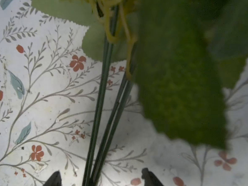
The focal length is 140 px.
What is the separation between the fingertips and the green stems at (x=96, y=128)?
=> The Euclidean distance from the gripper fingertips to the green stems at (x=96, y=128) is 3.7 centimetres.
